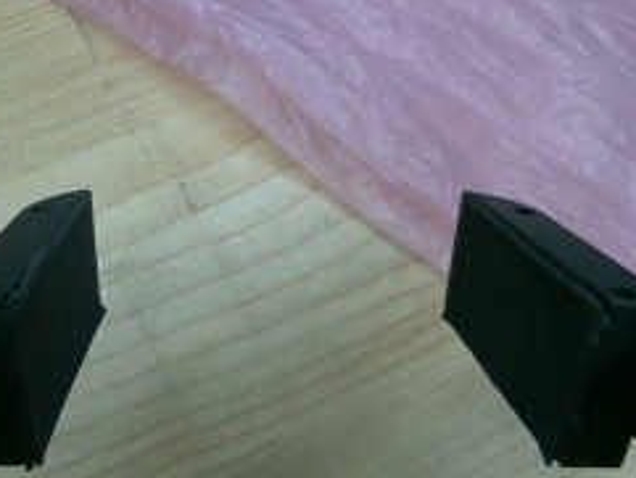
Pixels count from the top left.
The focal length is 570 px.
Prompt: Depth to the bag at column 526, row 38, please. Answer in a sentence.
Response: That's 177 mm.

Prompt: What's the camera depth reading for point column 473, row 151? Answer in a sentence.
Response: It's about 156 mm away.

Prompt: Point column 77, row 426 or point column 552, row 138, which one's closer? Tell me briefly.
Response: point column 77, row 426

